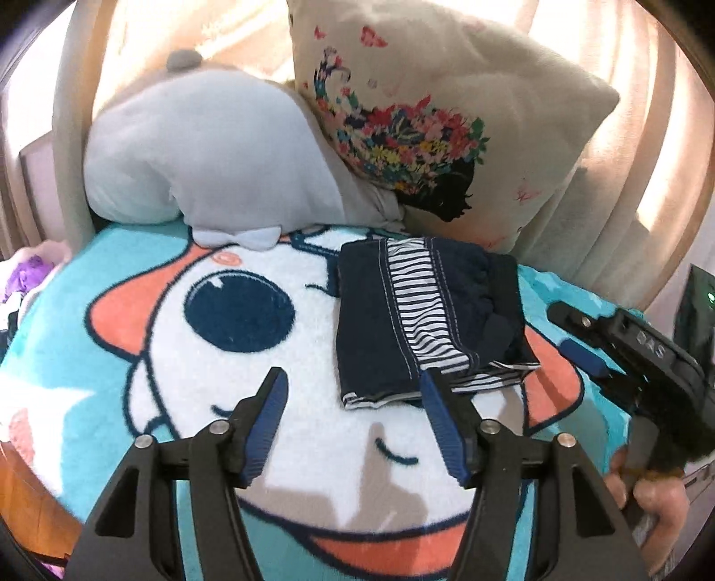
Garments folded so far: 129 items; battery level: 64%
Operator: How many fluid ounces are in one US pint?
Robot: One US pint contains 16 US fluid ounces.
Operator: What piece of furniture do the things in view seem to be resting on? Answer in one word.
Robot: Bed
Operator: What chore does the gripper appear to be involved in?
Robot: Folding clothes
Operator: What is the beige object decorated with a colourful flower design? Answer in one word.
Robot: Cushion
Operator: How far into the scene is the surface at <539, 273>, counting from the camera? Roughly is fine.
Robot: Its depth is about 0.37 m.
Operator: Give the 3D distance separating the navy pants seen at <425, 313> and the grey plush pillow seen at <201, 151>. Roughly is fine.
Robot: I get 0.25 m.
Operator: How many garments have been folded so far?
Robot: 129 items
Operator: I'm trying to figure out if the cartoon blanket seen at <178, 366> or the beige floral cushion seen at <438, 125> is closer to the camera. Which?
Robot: Looks like the cartoon blanket.
